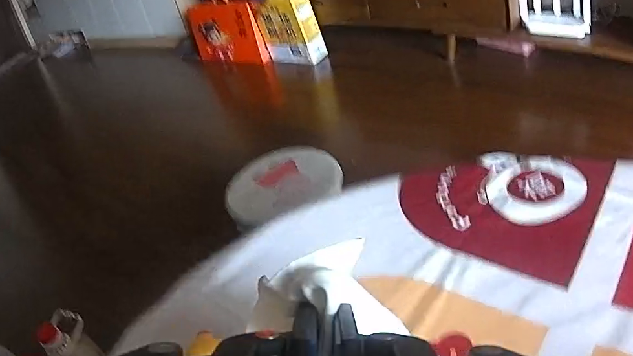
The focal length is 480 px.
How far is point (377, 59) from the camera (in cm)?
195.2
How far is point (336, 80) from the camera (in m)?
1.891
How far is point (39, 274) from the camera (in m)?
1.403
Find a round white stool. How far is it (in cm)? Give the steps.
Pixel: (280, 181)
Edge pixels: (226, 205), (335, 160)
Size in the image = sqrt((335 - 226)**2 + (205 - 160)**2) = 118 px
Actual size ~ 27.3 cm
Depth = focal length * actual size / size in the image = 480 * 27.3 / 118 = 111.1 cm
